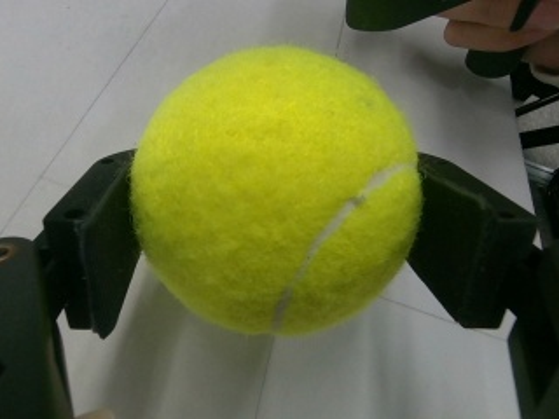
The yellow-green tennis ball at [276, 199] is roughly 53mm across.
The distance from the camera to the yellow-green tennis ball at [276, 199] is 57mm.
